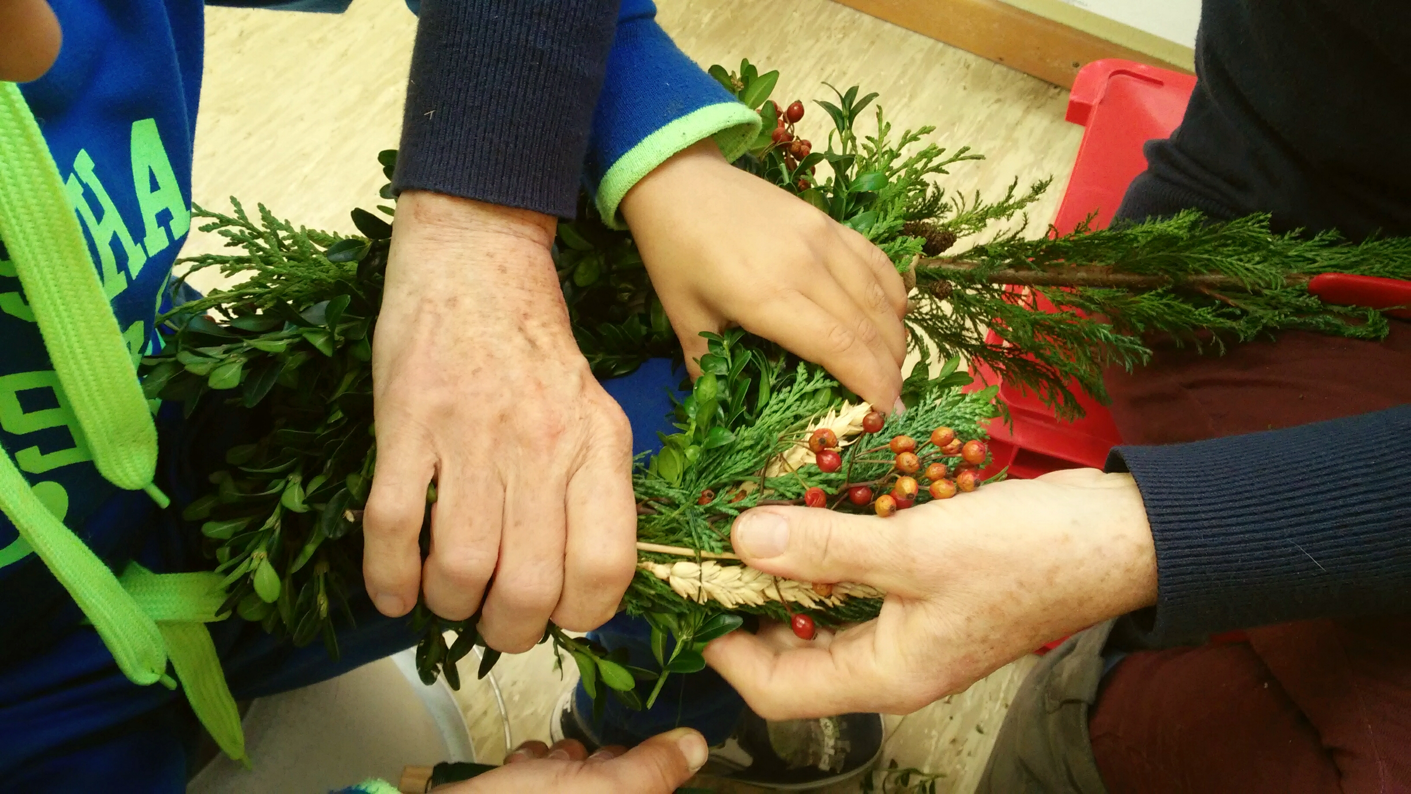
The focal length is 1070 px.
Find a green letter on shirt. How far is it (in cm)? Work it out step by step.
Position in the image: (164, 191)
Endpoints: (144, 119), (165, 246)
Apparent span = sqrt((165 - 144)^2 + (246 - 119)^2) = 129 px
Physical span ≈ 5.0 cm
Distance from the camera = focal length * physical span / apparent span = 1070 * 5.0 / 129 = 41.5 cm
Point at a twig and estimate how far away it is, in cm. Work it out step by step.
Position in the image: (1098, 276)
Endpoints: (917, 267), (1307, 281)
Apparent span = sqrt((1307 - 917)^2 + (281 - 267)^2) = 390 px
Physical span ≈ 20.4 cm
Distance from the camera = focal length * physical span / apparent span = 1070 * 20.4 / 390 = 56.0 cm
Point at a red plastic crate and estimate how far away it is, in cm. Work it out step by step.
Position in the image: (1095, 194)
Endpoints: (1030, 476), (1134, 64)
Apparent span = sqrt((1134 - 1030)^2 + (476 - 64)^2) = 425 px
Physical span ≈ 30.9 cm
Distance from the camera = focal length * physical span / apparent span = 1070 * 30.9 / 425 = 77.8 cm
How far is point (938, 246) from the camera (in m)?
0.541
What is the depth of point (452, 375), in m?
0.392
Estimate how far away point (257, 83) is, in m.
0.961
